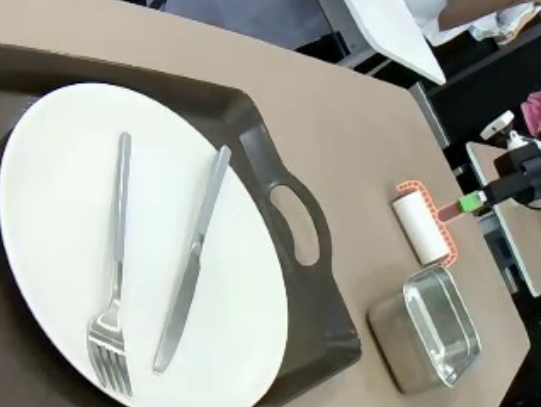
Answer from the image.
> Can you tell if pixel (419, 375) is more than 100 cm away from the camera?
No.
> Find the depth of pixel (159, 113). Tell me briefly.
Roughly 49.0 cm from the viewpoint.
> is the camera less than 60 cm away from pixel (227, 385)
Yes.
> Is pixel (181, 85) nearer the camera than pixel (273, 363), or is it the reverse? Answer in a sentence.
Pixel (273, 363) is the nearer one.
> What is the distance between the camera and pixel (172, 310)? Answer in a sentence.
Pixel (172, 310) sits about 41.5 cm away.
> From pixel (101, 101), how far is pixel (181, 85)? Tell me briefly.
Looks like 10.1 cm.
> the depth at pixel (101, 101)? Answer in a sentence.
Its depth is about 44.4 cm.
